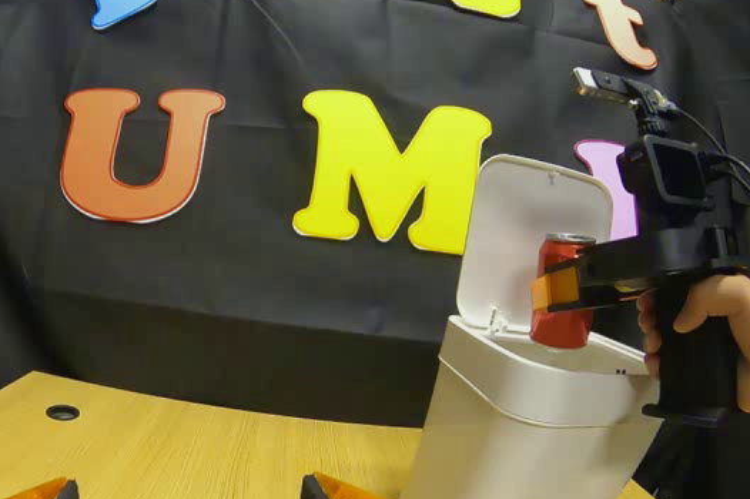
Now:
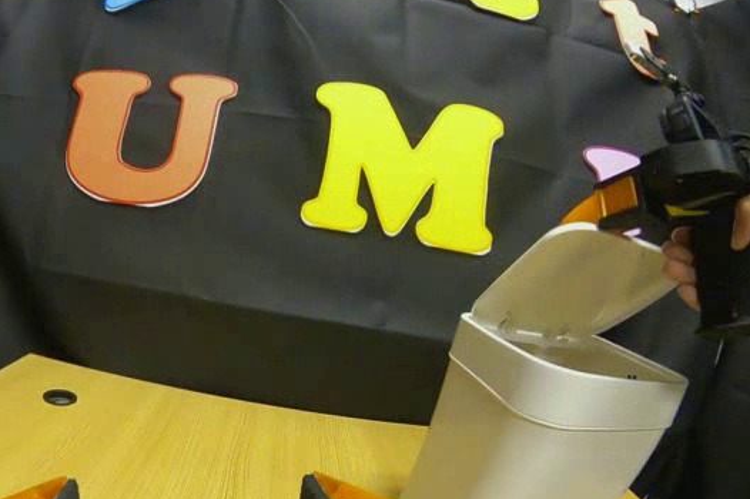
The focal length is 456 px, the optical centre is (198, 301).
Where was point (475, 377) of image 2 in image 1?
[463, 378]
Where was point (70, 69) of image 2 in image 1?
[61, 88]
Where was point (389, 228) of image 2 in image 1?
[382, 234]
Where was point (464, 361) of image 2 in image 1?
[452, 363]
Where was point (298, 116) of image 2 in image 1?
[286, 126]
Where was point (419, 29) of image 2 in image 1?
[403, 32]
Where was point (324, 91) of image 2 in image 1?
[310, 100]
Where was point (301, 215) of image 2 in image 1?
[293, 225]
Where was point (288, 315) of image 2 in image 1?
[285, 324]
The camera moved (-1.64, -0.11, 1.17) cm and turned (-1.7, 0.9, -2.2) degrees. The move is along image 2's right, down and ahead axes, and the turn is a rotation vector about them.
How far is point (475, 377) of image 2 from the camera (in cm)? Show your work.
Same point in image 1: (463, 378)
Lens distortion: too large to triangulate
Depth ~ 32.3 cm
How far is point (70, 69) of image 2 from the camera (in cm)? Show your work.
Same point in image 1: (61, 88)
Lens distortion: too large to triangulate
Depth ~ 70.4 cm
